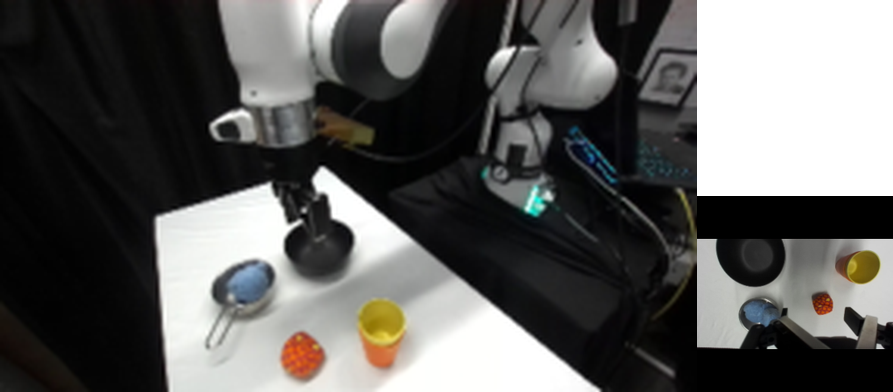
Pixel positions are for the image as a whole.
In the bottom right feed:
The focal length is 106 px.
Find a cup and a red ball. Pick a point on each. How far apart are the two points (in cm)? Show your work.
Cup: at (859, 267), depth ≈ 31.4 cm
Red ball: at (822, 304), depth ≈ 32.4 cm
Offset across the image ≈ 15.3 cm
Depth offset = 32.4 - 31.4 = 1.0 cm
Straight-line distance = √(offset across the image² + depth offset²) = √(15.3² + 1.0²) = 15.3 cm
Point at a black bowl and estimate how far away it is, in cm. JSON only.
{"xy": [750, 261], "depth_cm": 33.3}
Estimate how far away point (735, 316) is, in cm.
38.6
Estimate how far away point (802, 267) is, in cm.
34.5
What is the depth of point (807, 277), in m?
0.354
